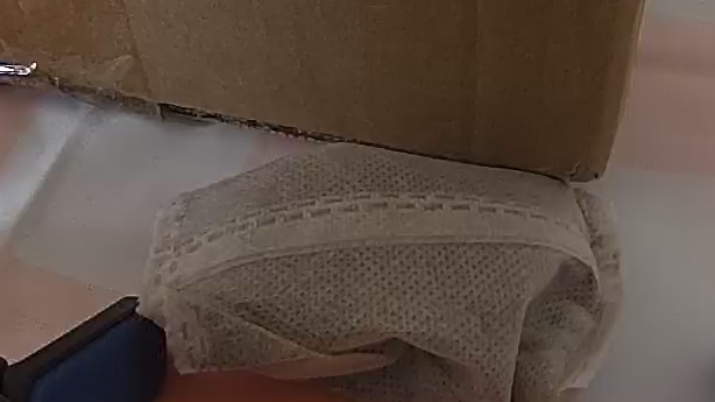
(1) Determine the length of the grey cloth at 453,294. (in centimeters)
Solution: 7.8 centimeters
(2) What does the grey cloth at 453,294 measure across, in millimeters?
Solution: 43 millimeters
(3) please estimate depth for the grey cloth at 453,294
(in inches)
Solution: 5.1 inches
